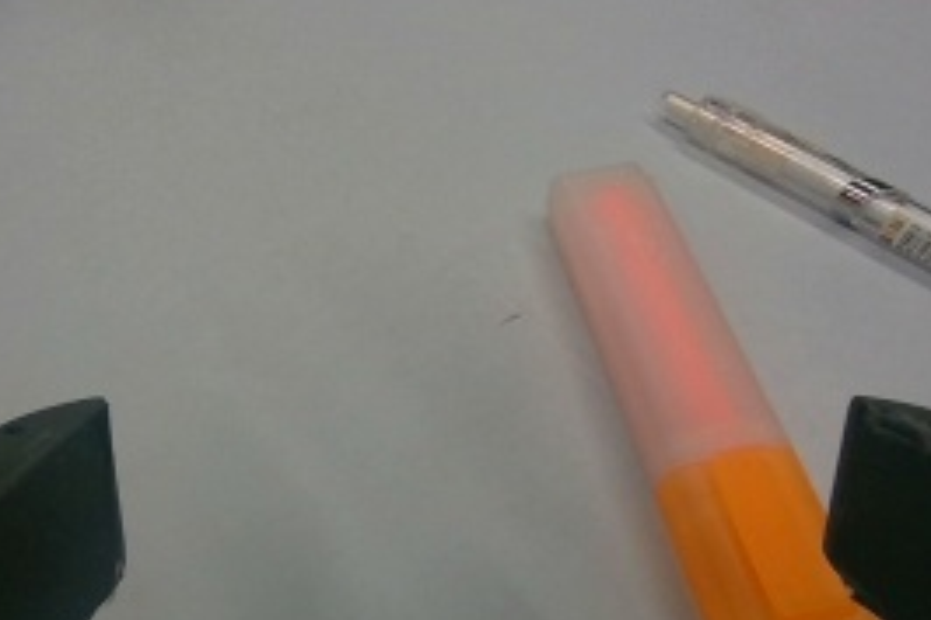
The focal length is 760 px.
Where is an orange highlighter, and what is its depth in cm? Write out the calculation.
Location: (705, 422)
Endpoints: (639, 448), (762, 388)
Size in pixels = sqrt((762 - 639)^2 + (448 - 388)^2) = 137 px
Real size: about 2.7 cm
Distance = focal length * real size / size in pixels = 760 * 2.7 / 137 = 15.0 cm
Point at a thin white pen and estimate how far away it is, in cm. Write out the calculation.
Location: (929, 246)
Endpoints: (897, 254), (922, 204)
Size in pixels = sqrt((922 - 897)^2 + (254 - 204)^2) = 56 px
Real size: about 1.3 cm
Distance = focal length * real size / size in pixels = 760 * 1.3 / 56 = 17.6 cm
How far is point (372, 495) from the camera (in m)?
0.157
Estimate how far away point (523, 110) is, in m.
0.217
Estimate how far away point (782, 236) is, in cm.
18.9
